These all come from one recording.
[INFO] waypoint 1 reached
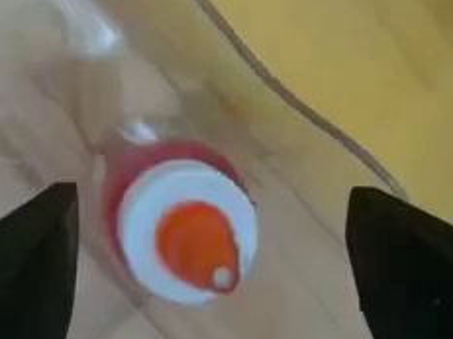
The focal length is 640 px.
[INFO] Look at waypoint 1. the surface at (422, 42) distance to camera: 24.3 cm
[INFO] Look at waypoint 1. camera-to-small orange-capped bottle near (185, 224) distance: 12.3 cm
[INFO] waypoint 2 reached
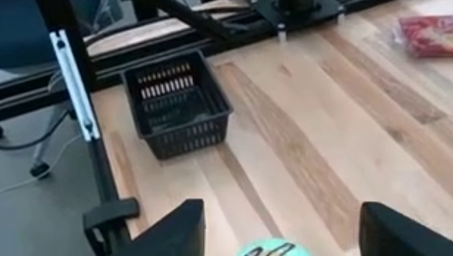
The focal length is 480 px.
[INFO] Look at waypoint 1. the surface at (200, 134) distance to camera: 22.9 cm
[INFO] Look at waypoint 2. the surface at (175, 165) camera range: 57.7 cm
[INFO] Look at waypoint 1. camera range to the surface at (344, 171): 24.2 cm
